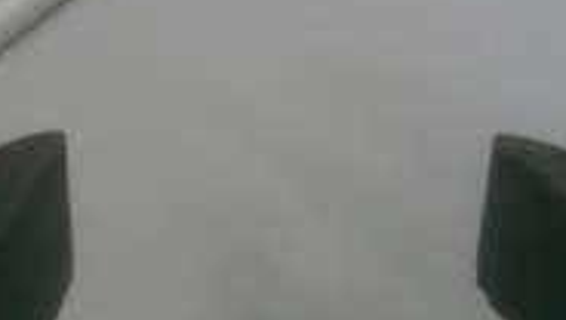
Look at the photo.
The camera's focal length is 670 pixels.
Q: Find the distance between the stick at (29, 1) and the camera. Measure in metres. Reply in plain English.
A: Roughly 0.213 m.
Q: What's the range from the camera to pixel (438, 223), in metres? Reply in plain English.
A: The camera is 0.180 m from pixel (438, 223).
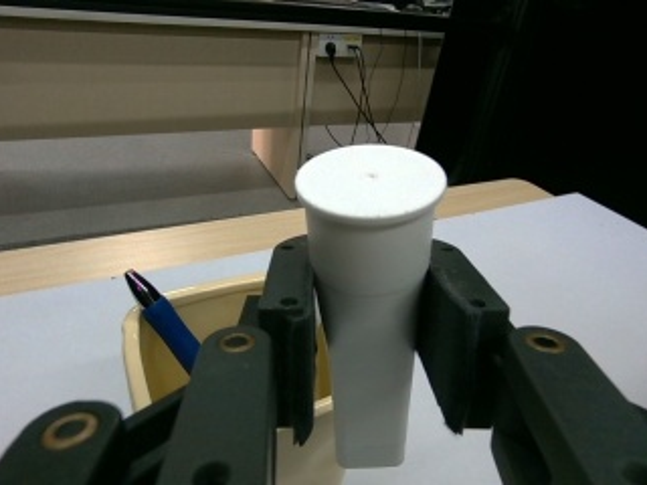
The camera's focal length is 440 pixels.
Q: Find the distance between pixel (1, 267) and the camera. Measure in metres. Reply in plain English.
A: Roughly 0.400 m.
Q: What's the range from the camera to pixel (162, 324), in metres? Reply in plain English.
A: The camera is 0.182 m from pixel (162, 324).
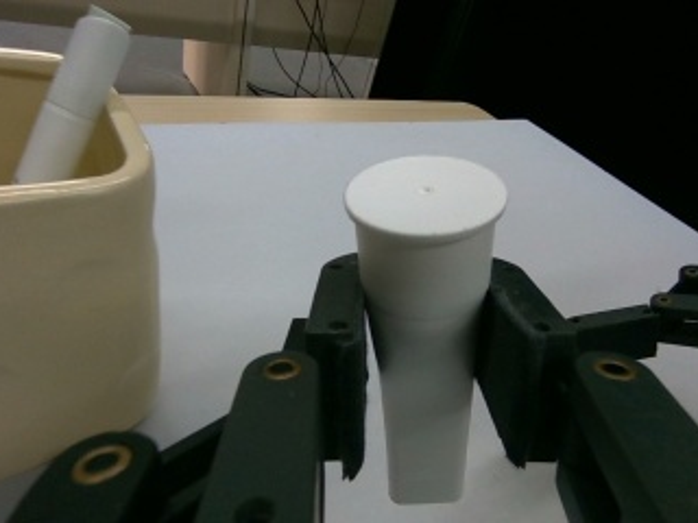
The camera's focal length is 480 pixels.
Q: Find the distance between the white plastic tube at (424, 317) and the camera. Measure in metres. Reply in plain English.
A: Roughly 0.085 m.
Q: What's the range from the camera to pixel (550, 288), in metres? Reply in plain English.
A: The camera is 0.325 m from pixel (550, 288).
